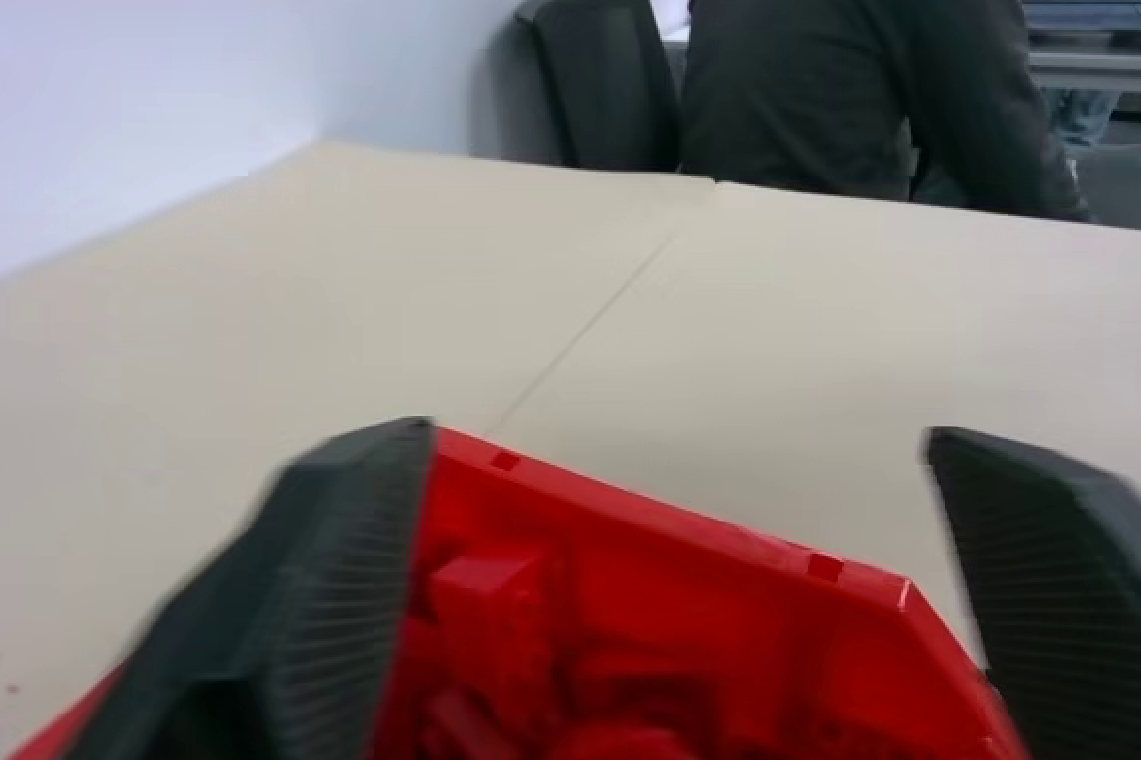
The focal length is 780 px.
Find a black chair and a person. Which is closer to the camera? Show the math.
Black chair: at (599, 72), depth ≈ 103.1 cm
Person: at (846, 44), depth ≈ 80.4 cm
Depths: 80.4 < 103.1
Closer: person
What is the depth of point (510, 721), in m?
0.20
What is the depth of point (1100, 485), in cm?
7.4
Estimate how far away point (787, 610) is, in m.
0.18
